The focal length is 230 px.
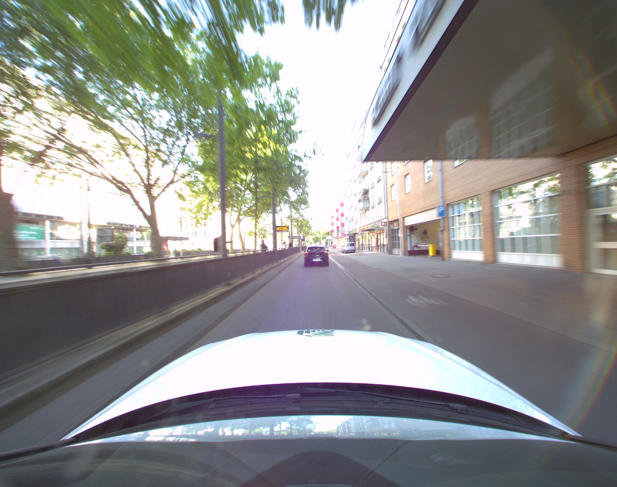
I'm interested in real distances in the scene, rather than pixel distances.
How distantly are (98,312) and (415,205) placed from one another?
21.6m

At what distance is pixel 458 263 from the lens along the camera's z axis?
45.9ft

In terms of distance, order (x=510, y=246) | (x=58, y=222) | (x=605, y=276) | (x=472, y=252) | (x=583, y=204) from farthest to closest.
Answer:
(x=58, y=222) → (x=472, y=252) → (x=510, y=246) → (x=583, y=204) → (x=605, y=276)

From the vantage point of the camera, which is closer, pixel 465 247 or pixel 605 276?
pixel 605 276

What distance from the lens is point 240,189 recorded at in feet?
37.6

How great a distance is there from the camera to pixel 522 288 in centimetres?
640

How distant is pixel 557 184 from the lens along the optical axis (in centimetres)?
874

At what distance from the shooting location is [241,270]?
7893 millimetres

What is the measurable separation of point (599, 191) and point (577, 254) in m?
2.22

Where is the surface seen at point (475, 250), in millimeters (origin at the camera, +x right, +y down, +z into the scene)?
(9627, 512, 13707)

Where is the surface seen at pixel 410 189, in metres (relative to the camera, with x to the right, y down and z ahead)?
(9.10, -4.86, 21.62)

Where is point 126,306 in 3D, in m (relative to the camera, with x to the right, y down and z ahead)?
(-2.50, 0.85, 3.09)

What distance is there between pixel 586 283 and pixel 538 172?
5146mm

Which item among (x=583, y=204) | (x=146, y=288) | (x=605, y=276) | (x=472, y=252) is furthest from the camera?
(x=472, y=252)

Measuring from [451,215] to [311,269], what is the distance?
33.6 feet

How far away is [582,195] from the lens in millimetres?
8088

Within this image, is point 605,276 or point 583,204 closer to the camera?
point 605,276

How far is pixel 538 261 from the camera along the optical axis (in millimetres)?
9869

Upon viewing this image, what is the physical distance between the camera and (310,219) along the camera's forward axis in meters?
44.5

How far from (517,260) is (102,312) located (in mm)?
14588

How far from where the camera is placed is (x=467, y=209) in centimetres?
1417

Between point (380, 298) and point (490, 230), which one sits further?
point (490, 230)

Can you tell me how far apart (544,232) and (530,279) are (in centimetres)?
336
